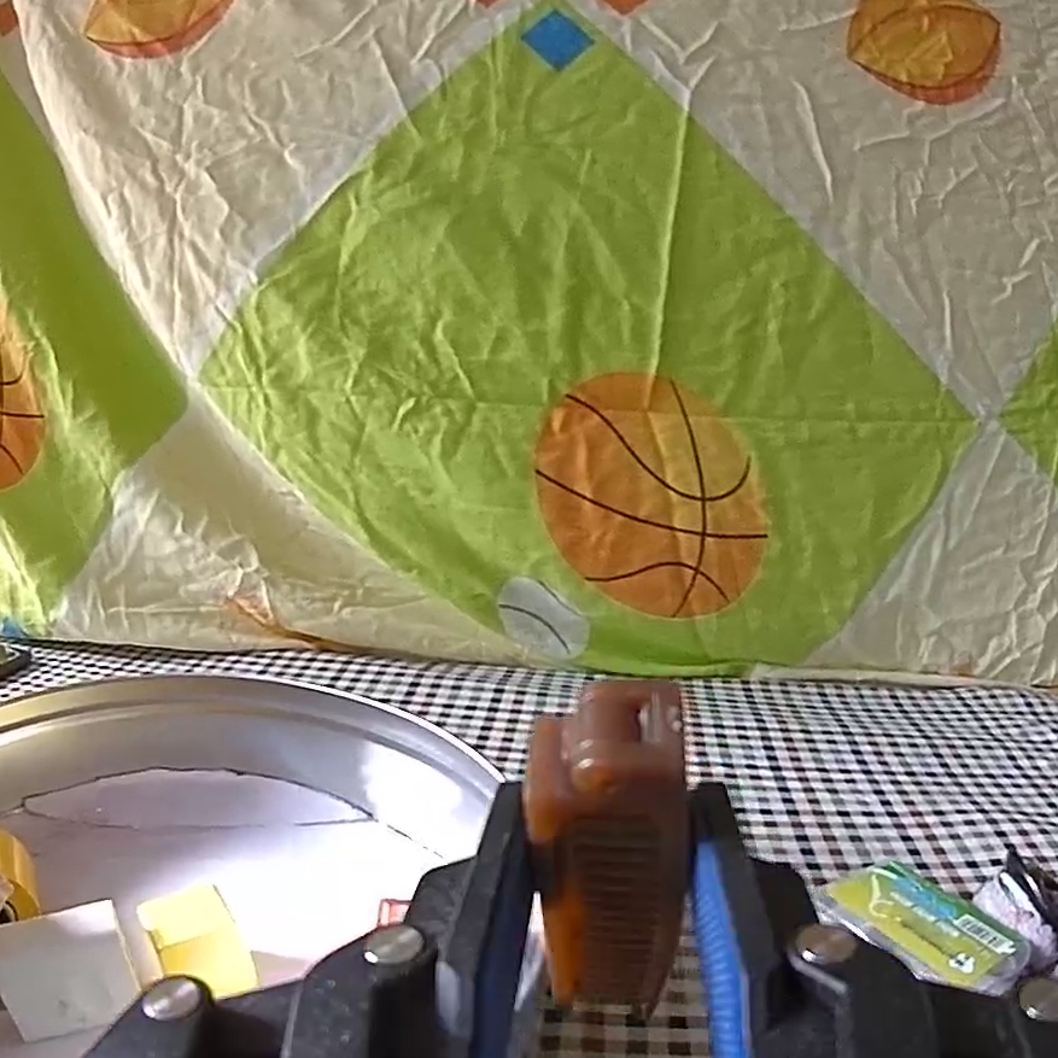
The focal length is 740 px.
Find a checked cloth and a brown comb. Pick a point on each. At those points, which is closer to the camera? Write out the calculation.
Checked cloth: at (874, 760), depth ≈ 42.0 cm
Brown comb: at (608, 857), depth ≈ 10.6 cm
Comparison: 10.6 < 42.0
Answer: brown comb
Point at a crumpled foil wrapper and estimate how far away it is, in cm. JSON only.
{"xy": [1054, 911], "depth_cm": 22.5}
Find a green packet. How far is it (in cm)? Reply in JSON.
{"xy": [922, 923], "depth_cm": 23.4}
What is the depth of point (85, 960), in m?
0.16
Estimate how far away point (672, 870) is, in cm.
10.7
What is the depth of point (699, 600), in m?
0.49
